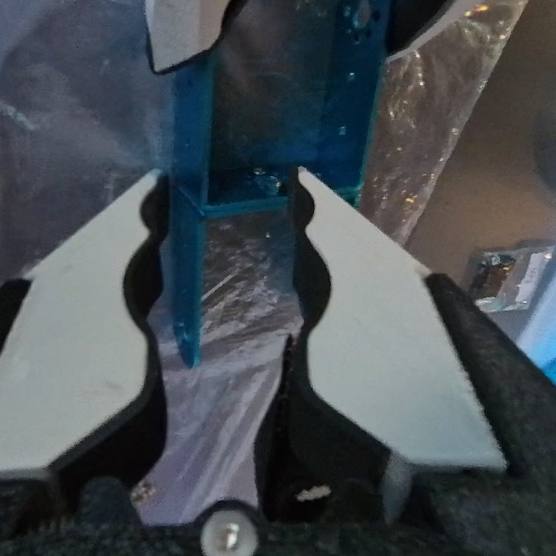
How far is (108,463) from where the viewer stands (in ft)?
0.228

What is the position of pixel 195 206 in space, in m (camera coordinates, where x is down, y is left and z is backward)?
(-0.021, 0.024, -0.136)

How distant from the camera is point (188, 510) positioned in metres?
0.251

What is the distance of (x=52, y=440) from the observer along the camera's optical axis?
2.58 inches

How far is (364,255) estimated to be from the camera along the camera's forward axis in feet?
0.330

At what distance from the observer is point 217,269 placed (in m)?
0.181

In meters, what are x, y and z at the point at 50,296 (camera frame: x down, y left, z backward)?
(0.003, 0.041, -0.086)

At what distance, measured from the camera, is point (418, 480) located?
6.7 cm

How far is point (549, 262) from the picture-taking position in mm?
295

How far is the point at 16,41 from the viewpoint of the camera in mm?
112

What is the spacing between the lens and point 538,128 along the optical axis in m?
0.228
